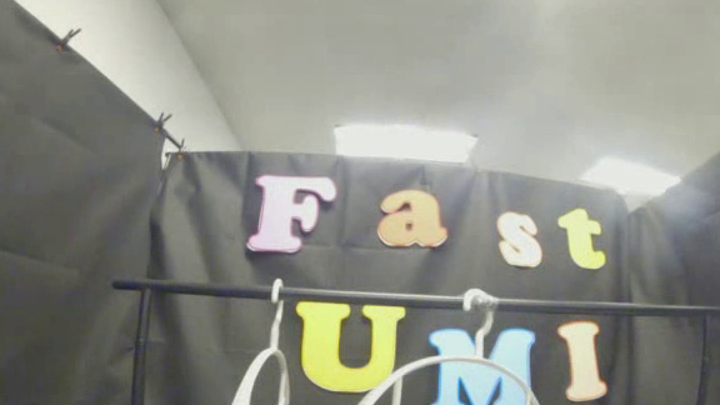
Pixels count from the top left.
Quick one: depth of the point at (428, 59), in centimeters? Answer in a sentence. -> The camera is separated from the point at (428, 59) by 276.1 centimeters.
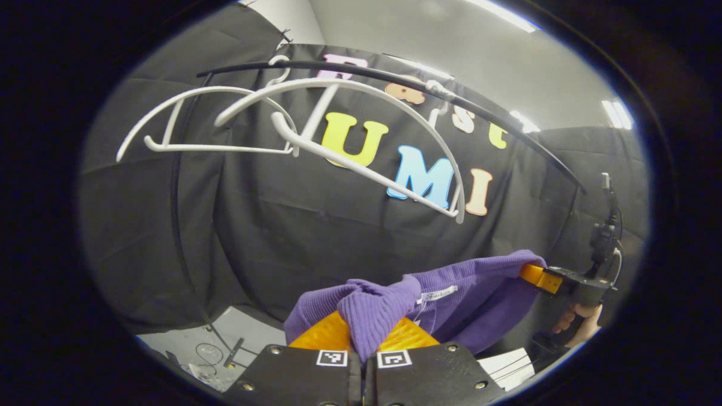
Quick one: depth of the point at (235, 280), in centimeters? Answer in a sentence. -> The camera is separated from the point at (235, 280) by 95.4 centimeters.
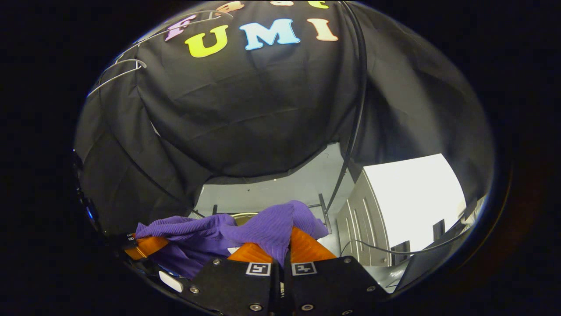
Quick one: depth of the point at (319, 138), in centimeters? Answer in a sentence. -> The camera is separated from the point at (319, 138) by 121.0 centimeters.
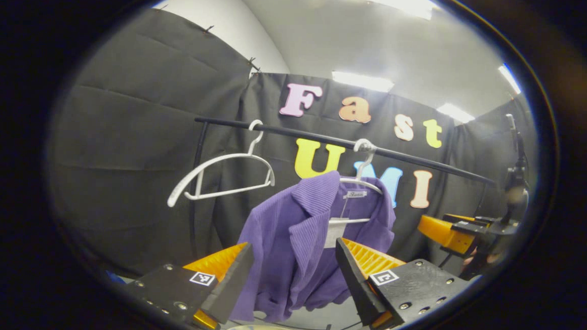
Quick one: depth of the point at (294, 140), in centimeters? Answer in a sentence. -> The camera is separated from the point at (294, 140) by 115.0 centimeters.
